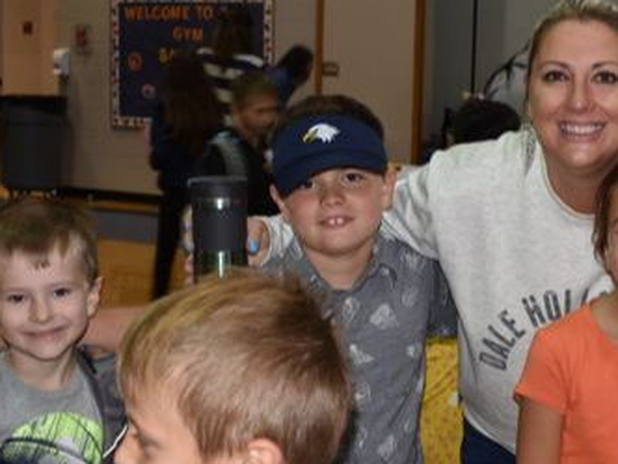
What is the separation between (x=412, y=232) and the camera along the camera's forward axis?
2.20m

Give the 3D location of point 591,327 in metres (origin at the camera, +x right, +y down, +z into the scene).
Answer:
(0.46, 0.15, 1.87)

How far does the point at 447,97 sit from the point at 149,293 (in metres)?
4.70

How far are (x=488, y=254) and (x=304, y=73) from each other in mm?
6918

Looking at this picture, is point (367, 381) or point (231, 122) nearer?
point (367, 381)

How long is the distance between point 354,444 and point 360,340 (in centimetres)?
18

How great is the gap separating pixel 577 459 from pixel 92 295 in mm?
943

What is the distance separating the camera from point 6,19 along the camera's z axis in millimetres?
15788

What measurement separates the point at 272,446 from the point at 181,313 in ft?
0.56

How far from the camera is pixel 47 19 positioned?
15380 millimetres

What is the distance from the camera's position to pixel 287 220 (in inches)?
85.2

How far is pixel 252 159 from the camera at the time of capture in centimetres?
609

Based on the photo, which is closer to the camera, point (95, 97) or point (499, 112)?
point (499, 112)

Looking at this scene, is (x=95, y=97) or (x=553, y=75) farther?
(x=95, y=97)

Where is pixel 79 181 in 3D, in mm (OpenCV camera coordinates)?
(-2652, -570, 14395)

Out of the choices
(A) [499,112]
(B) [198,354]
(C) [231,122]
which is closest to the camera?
(B) [198,354]

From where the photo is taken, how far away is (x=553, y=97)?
2.04m

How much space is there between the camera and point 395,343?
6.89 feet

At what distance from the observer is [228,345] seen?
1.26m

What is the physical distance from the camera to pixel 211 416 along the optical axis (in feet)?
4.08

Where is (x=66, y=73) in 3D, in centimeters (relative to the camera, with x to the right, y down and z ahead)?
(-277, -181, 1438)

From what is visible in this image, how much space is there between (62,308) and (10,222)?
0.60ft

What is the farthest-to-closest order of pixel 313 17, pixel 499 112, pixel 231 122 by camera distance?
1. pixel 313 17
2. pixel 231 122
3. pixel 499 112
